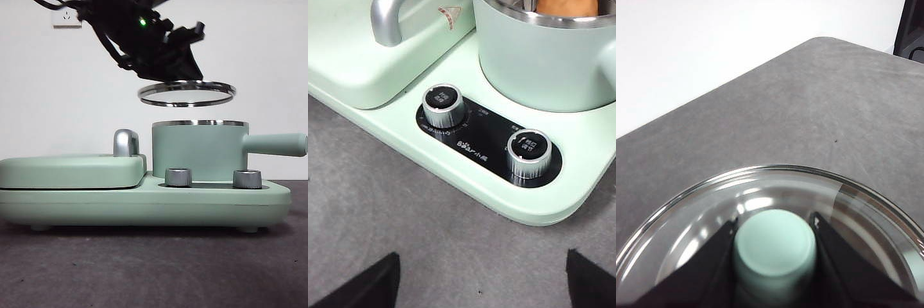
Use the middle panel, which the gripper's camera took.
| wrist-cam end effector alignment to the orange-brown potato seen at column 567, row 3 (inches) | right 3.0, up 4.1 |
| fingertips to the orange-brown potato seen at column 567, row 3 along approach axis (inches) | 9.8 |
